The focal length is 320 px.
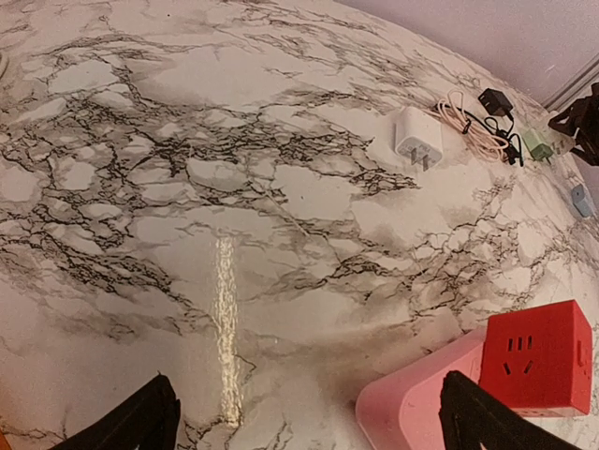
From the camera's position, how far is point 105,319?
136mm

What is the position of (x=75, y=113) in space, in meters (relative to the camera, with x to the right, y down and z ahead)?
(-0.163, -0.083, 0.173)

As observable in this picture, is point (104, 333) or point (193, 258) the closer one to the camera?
point (104, 333)

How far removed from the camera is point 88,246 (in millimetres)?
147

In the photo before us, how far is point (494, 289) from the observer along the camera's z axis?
9.53 inches

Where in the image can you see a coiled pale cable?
(468, 127)

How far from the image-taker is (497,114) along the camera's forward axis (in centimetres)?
39.4

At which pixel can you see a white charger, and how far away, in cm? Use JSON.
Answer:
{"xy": [417, 138], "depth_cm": 24.2}

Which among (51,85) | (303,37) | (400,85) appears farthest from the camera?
(400,85)

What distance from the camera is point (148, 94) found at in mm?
201

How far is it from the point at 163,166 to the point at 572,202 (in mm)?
594

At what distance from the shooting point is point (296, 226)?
19.8cm

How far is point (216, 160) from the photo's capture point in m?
0.20

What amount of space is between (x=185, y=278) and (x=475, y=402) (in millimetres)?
145

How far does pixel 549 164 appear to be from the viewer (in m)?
0.42

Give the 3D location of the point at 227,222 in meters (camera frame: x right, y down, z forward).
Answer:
(-0.046, -0.005, 0.183)

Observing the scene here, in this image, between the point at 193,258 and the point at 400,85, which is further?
the point at 400,85

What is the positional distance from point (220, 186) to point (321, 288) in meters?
0.09

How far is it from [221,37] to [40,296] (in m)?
0.26
